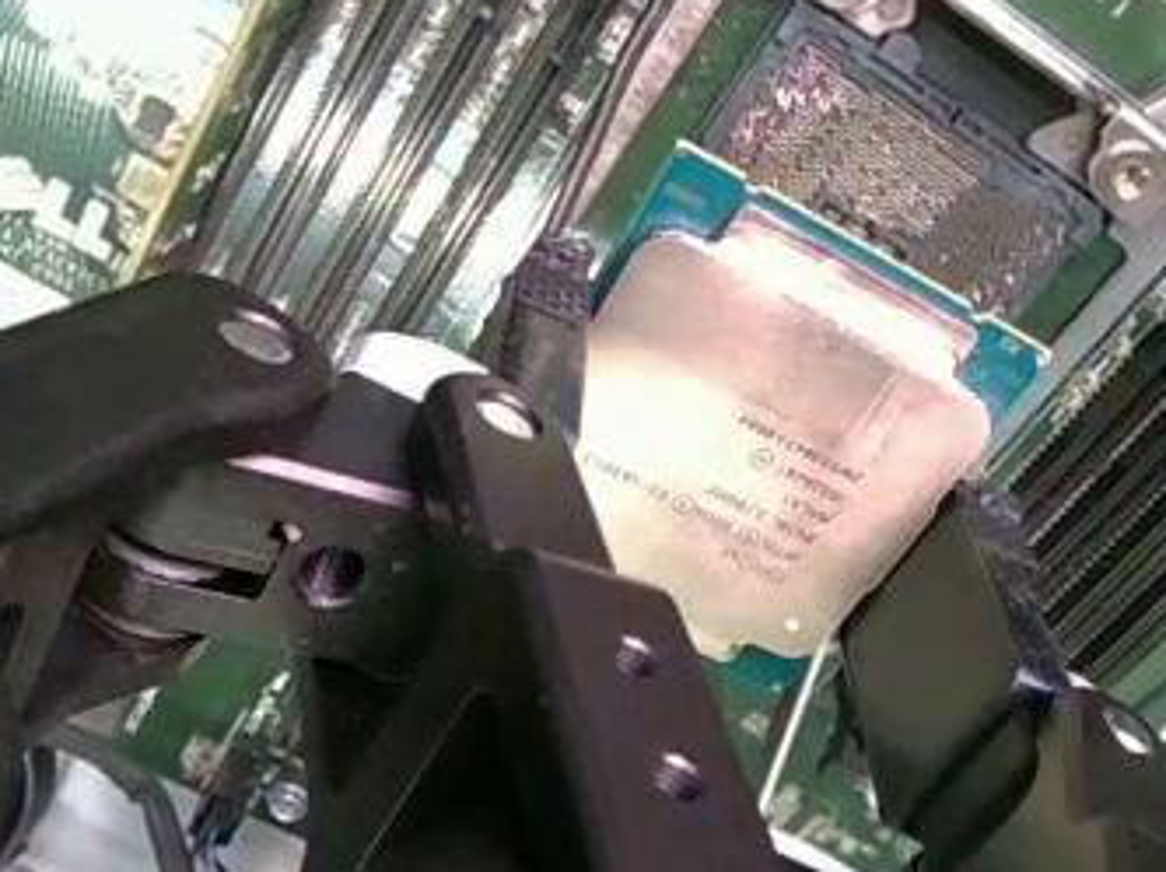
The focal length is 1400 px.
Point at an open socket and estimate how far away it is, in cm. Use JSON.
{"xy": [908, 159], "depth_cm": 18.3}
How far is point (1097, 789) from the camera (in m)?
0.11
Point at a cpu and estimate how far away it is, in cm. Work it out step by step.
Position in the image: (793, 450)
Endpoints: (585, 330), (922, 523)
Apparent size = √((922 - 585)² + (523 - 330)²) = 388 px
Actual size ≈ 4.2 cm
Distance = focal length × actual size / apparent size = 1400 × 4.2 / 388 = 15.2 cm
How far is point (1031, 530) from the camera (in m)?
0.21
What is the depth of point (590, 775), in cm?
7.4
